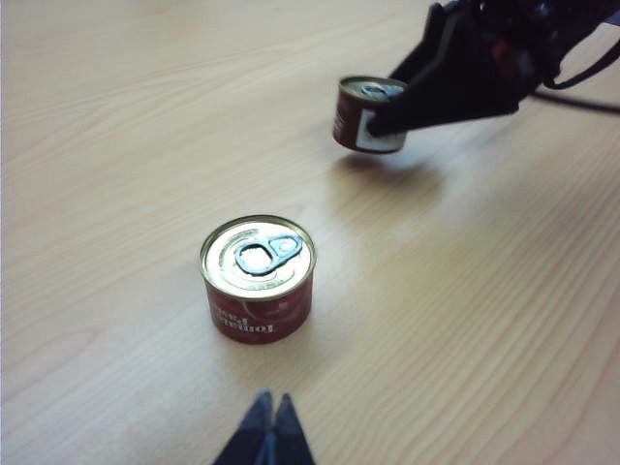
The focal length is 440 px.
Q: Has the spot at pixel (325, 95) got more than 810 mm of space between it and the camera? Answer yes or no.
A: no
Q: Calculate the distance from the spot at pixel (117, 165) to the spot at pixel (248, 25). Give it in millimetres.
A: 306
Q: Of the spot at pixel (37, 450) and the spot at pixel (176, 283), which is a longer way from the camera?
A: spot at pixel (176, 283)
